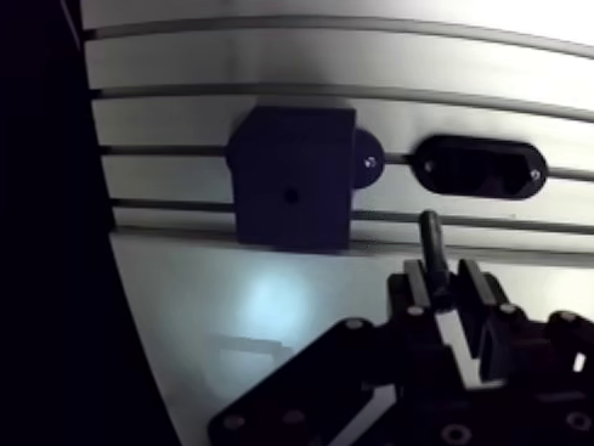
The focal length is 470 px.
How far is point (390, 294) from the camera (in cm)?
16.0
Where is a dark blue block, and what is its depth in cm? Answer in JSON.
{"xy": [292, 176], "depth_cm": 28.0}
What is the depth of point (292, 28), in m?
0.296
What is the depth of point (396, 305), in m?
0.150
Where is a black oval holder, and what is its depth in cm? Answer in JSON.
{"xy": [477, 165], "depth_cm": 32.9}
